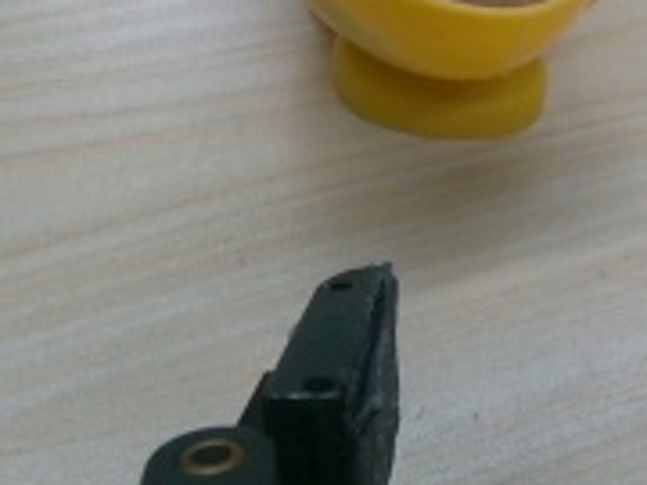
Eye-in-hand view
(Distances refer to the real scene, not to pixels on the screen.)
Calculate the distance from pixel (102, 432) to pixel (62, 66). Roughly 9.5cm.
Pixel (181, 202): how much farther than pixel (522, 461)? That's about 3.7cm.
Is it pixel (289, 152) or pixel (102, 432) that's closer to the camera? It's pixel (102, 432).
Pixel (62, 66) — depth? Roughly 20.0cm.
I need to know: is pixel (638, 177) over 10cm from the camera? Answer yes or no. yes
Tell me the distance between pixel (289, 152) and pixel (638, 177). ~8.0cm
